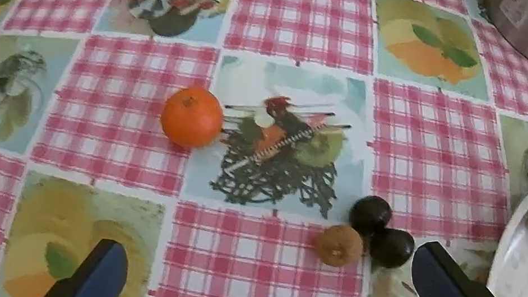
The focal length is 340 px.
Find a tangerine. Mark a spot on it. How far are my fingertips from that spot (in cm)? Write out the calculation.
Where the fingertips would meet: at (266, 230), depth ≈ 13.1 cm
Tangerine: at (190, 114), depth ≈ 20.2 cm
Forward = object depth - fingertip depth = 20.2 - 13.1 = 7.1 cm
Right of the fingertips ≈ -4.5 cm
Down from the fingertips ≈ -5.1 cm
Total distance = √(forward² + right² + down²) = √(7.1² + (-4.5)² + (-5.1)²) = 9.8 cm
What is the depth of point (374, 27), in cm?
28.3
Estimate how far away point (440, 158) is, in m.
0.233
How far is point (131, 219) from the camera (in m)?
0.200
